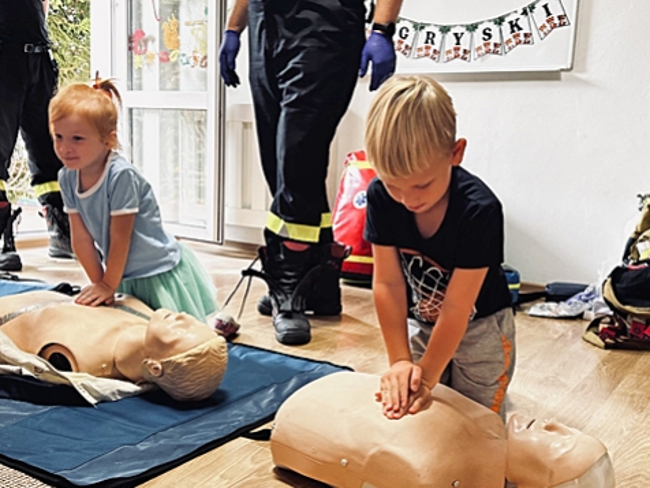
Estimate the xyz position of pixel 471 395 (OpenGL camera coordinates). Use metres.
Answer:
(0.26, -0.26, -1.21)

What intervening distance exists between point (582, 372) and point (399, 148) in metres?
0.99

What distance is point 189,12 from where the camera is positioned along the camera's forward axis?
346 centimetres

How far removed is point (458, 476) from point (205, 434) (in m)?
0.47

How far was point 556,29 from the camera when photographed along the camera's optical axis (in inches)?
99.0

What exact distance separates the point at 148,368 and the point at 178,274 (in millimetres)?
441

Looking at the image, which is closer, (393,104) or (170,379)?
(393,104)

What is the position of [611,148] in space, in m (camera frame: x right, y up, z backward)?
(1.03, 0.34, -2.48)

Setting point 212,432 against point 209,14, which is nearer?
point 212,432

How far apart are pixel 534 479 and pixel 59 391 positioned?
0.86 m

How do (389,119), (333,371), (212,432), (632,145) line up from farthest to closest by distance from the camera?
1. (632,145)
2. (333,371)
3. (212,432)
4. (389,119)

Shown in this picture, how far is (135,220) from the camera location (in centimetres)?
168

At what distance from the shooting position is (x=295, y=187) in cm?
193

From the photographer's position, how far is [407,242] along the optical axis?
3.74 feet

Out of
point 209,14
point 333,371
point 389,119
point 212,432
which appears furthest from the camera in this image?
point 209,14

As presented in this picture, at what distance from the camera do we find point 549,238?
263cm

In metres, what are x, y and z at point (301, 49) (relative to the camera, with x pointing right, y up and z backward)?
(-0.06, 0.52, -1.89)

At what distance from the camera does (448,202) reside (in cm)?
109

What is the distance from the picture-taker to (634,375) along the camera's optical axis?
1.66 m

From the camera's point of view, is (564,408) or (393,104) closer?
(393,104)

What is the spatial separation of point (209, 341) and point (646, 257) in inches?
54.4

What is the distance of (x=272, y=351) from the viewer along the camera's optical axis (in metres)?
1.68

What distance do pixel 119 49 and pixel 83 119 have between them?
2223mm
